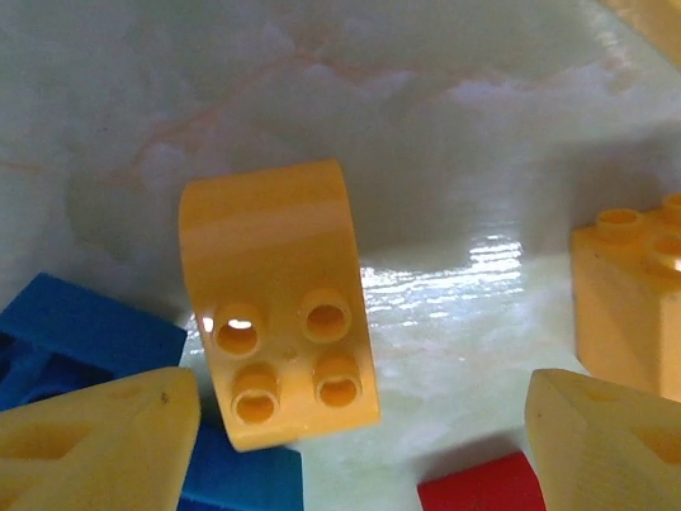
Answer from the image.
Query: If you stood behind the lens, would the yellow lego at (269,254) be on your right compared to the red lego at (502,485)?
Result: no
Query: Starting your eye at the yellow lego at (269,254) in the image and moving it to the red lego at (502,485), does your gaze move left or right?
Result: right
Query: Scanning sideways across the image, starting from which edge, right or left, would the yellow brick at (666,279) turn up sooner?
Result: right
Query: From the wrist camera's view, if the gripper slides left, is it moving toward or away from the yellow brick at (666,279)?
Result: away from
